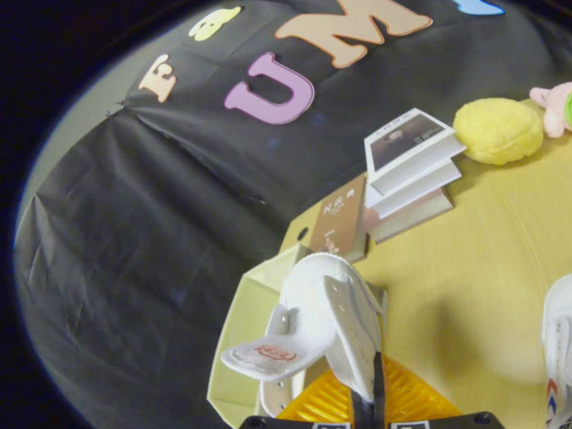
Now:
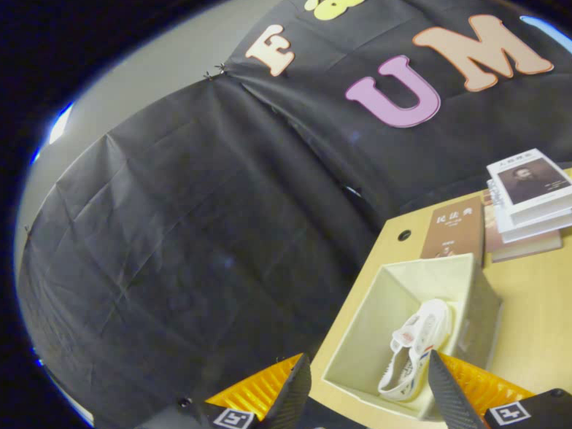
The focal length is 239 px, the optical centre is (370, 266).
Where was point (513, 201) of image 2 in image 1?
[377, 166]
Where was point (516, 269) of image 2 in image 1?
[401, 246]
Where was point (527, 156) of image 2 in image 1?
[404, 118]
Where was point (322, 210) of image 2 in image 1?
[223, 225]
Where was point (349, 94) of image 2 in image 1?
[227, 103]
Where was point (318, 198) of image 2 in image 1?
[218, 214]
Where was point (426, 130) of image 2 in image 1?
[309, 120]
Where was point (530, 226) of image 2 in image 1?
[403, 191]
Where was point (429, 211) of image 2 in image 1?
[321, 203]
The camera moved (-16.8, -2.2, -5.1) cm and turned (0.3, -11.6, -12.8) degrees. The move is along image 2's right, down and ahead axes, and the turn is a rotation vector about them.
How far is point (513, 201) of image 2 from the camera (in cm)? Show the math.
Match in image 1: (377, 166)
Lens distortion: too large to triangulate
Depth by eye ≈ 42.3 cm
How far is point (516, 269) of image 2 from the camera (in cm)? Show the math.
Match in image 1: (401, 246)
Lens distortion: too large to triangulate
Depth by eye ≈ 43.5 cm
